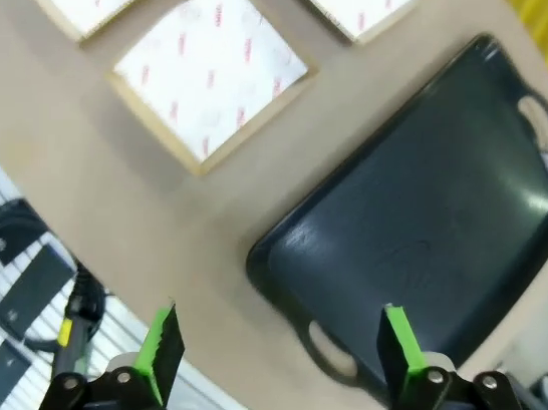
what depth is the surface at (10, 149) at 29.2 cm.
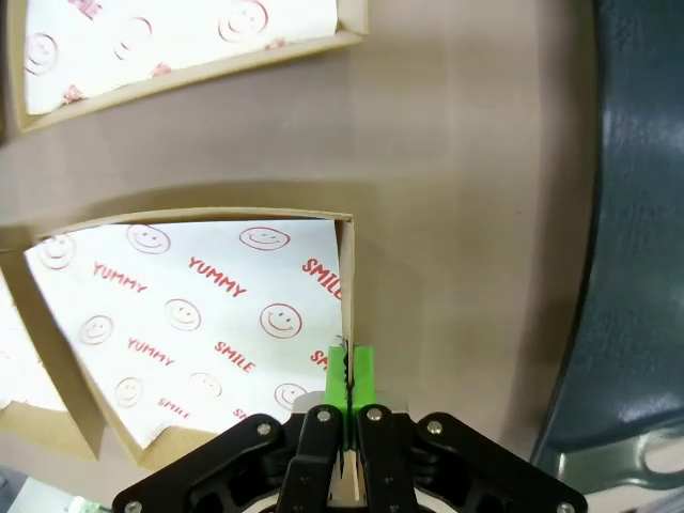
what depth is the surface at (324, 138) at 13.1 cm.
